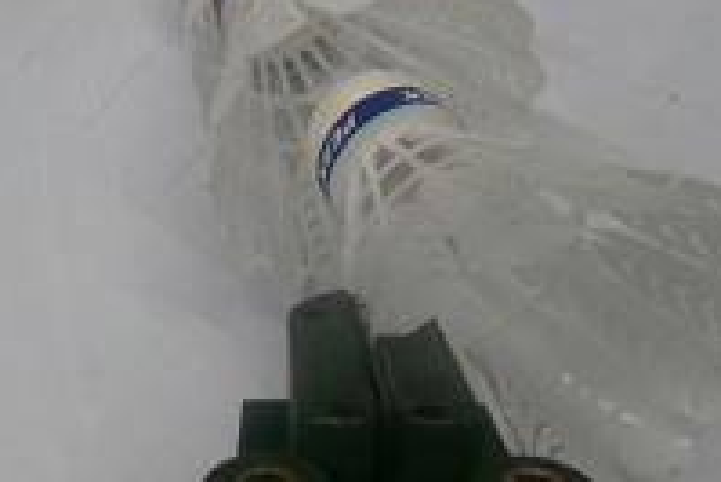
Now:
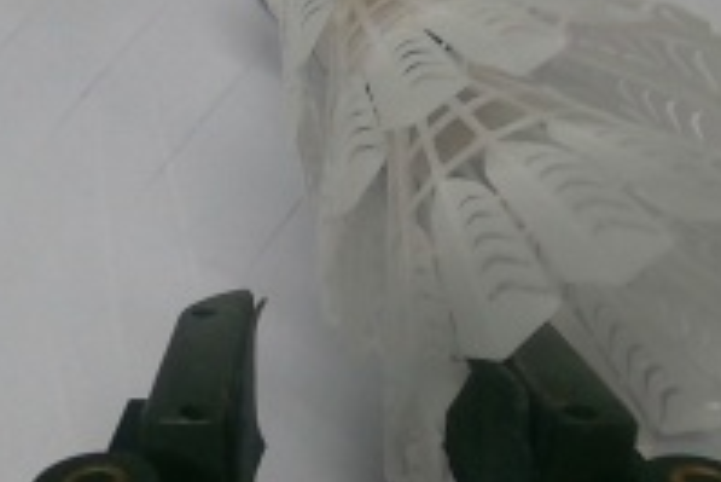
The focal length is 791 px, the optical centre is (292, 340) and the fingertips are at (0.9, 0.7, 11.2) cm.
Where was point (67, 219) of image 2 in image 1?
[10, 161]
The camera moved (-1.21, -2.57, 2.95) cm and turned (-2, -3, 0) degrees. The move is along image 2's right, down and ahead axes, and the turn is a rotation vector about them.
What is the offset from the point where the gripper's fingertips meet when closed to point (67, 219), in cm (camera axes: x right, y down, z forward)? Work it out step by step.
Match in image 1: (10, 161)
Lens distortion: small
With the camera's turn undone = (10, 161) rotated by (2, 3, 0) degrees = (54, 135)
Disparity in y = 135 - 219 = -84 px
Pixels from centre = 135 - 340 = -205 px
Depth = (focal length * move down - pixels from centre * move ahead) / disparity = (791 * (-2.57) - (-205) * 2.95) / (-84) = (-2032.87 - (-604.75)) / (-84) = -1428.12 / (-84) = 17.0 cm
Right of the camera = (x - centre x) * depth / focal length = (67 - 292) * 17.0 / 791 = -4.8 cm
Down from the camera = (y - centre y) * depth / focal length = (219 - 340) * 17.0 / 791 = -2.6 cm
Offset = (right, down, depth) - fingertips = (-4.8, -2.6, 17.0) - (0.9, 0.7, 11.2) = (-5.7, -3.3, 5.8) cm
Between the fingers? no
